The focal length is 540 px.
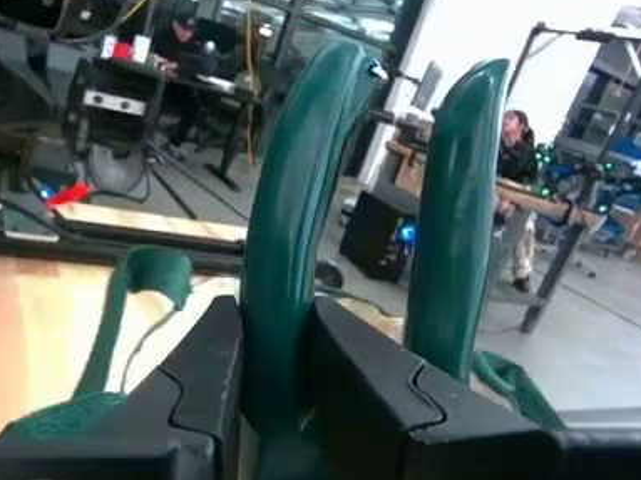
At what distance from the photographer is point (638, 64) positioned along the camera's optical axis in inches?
196.62

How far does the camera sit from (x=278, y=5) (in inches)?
181.22

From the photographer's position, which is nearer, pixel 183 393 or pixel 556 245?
pixel 183 393

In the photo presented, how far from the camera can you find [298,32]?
15.915 feet

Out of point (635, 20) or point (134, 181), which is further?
point (635, 20)

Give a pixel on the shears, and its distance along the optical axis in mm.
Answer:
(271, 331), 97 mm

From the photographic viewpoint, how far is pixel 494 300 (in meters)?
3.528

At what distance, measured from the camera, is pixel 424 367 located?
7.8cm

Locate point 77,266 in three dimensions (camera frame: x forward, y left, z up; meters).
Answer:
(0.513, 0.242, -0.027)

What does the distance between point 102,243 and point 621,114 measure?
536.9 centimetres

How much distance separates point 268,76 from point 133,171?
2070 mm

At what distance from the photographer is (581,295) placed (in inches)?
181.43

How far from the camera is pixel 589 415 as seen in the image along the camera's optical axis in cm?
278.2

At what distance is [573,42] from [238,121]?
9.136ft

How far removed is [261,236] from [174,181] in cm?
385.1

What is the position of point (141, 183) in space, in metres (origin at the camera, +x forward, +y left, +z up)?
(3.372, 1.153, 0.365)

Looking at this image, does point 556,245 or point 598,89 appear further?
point 598,89

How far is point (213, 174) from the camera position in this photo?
4306 millimetres
